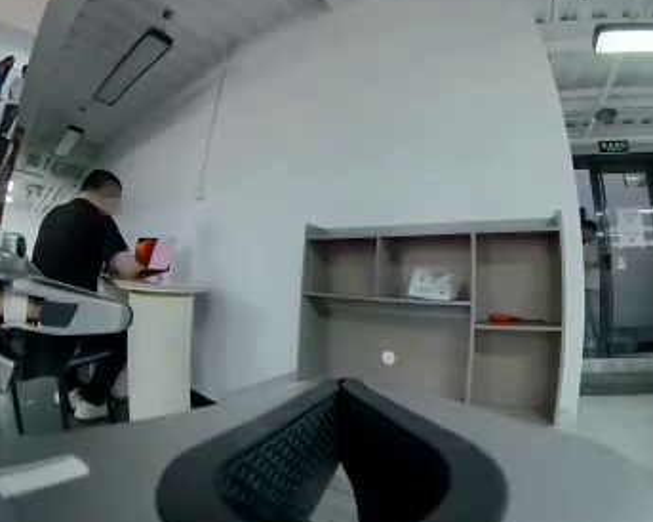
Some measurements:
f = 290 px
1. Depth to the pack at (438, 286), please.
0.83 m
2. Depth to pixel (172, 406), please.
1.19 m
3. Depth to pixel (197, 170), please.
1.86 m
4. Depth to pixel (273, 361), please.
1.32 m
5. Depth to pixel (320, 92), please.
1.33 m
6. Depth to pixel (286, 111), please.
1.45 m
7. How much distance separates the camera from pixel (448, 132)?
0.97 m
